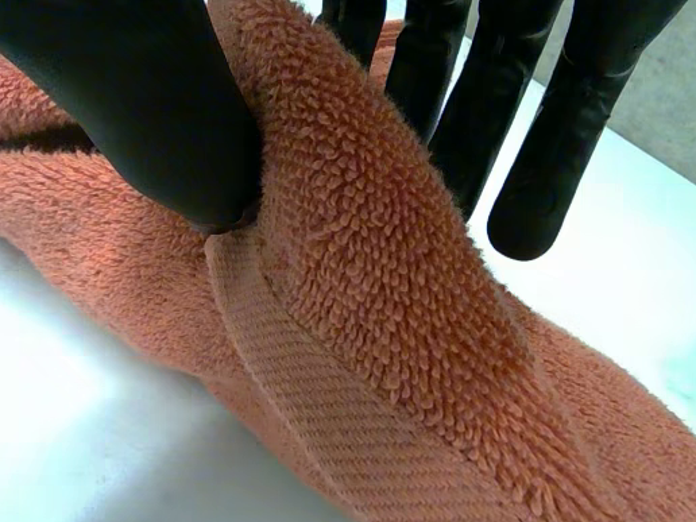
the surface at (189,409) compared to the surface at (604,302), nearer: The surface at (189,409).
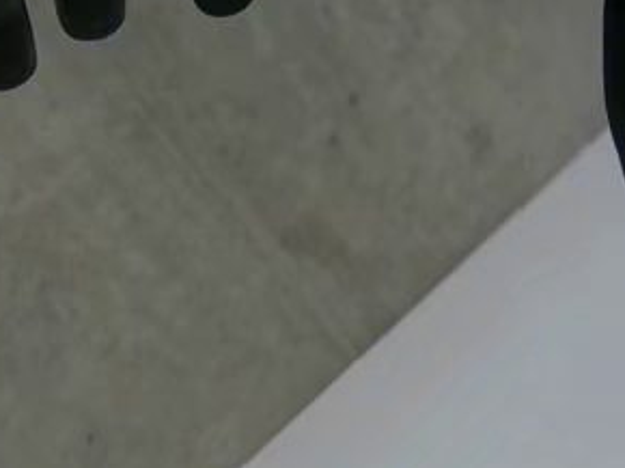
the surface at (481,100) compared to the surface at (496,348), nearer: The surface at (496,348).
